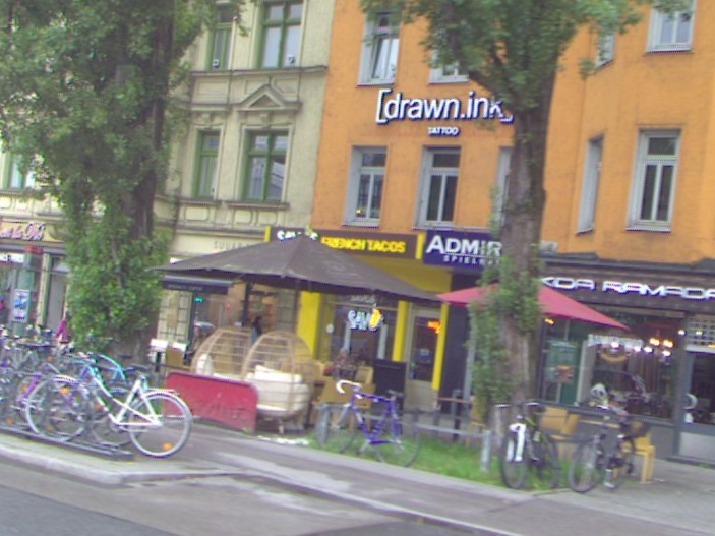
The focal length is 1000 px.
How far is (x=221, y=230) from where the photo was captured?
1066 inches

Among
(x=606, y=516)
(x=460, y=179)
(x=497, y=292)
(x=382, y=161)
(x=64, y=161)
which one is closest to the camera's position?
(x=606, y=516)

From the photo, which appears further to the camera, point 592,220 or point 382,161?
point 382,161

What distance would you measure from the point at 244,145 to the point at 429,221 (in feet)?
19.9

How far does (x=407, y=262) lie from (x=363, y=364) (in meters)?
3.80

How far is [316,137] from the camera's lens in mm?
25667

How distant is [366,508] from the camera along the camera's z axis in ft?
32.4

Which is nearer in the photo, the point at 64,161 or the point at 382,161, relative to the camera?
the point at 64,161

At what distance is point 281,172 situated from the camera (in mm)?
29076

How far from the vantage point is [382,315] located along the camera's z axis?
2760 cm

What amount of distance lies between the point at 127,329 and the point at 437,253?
683 centimetres

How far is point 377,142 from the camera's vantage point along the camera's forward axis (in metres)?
24.6

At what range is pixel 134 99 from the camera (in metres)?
16.7

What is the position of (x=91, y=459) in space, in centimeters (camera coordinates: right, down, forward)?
(-272, 190, 1036)

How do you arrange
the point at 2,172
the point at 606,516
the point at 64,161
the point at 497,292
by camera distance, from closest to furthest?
the point at 606,516 → the point at 497,292 → the point at 64,161 → the point at 2,172

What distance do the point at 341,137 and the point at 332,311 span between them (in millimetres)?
4161

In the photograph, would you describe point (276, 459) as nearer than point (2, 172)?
Yes

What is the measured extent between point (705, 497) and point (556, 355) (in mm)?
6574

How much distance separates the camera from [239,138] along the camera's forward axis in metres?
27.2

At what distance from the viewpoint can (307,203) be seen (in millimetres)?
25632

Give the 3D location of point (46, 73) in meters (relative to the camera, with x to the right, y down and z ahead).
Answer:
(-4.93, -2.94, 16.69)

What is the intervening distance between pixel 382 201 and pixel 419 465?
12.1 m

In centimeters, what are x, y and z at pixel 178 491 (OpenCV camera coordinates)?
(-168, 204, 947)
